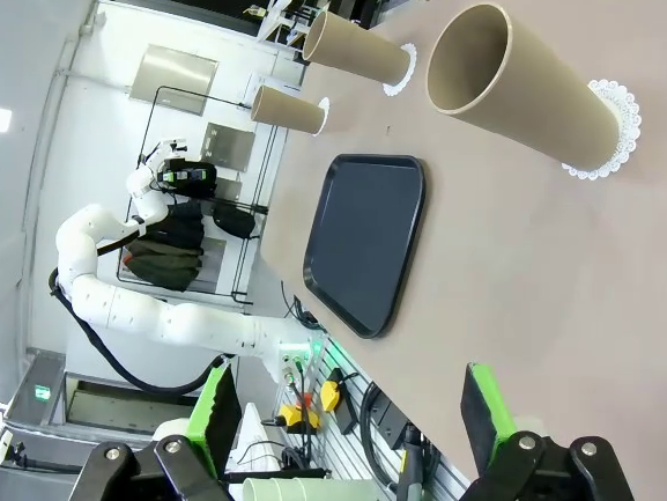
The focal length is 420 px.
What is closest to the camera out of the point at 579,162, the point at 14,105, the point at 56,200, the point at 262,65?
the point at 579,162

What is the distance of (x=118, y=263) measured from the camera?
13.135 feet

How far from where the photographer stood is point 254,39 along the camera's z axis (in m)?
3.989

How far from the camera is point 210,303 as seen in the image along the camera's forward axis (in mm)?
4422

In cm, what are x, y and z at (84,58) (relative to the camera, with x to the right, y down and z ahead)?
(-249.8, -193.9, 337.4)

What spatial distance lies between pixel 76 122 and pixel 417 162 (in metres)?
4.152

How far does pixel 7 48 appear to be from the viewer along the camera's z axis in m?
2.149

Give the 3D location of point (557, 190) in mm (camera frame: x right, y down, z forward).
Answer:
(206, -56, 345)

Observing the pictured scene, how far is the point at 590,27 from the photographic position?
0.319 meters

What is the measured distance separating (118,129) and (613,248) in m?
4.318

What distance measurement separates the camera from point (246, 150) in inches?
167.28

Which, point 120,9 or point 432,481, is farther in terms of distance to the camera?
point 120,9

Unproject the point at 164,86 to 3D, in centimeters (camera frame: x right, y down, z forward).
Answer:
(-170.2, -165.9, 376.5)

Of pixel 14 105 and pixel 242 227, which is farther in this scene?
pixel 242 227

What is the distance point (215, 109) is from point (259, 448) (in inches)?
144.18

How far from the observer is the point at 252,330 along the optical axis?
104.0 centimetres

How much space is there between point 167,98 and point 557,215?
4.220 m

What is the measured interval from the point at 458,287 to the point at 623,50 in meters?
0.304

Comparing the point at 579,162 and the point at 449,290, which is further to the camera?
the point at 449,290

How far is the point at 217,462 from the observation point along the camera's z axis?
105mm

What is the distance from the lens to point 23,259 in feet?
11.114

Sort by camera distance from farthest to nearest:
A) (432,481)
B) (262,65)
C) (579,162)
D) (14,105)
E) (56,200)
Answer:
1. (262,65)
2. (56,200)
3. (14,105)
4. (432,481)
5. (579,162)

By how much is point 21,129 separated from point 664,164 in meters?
4.030
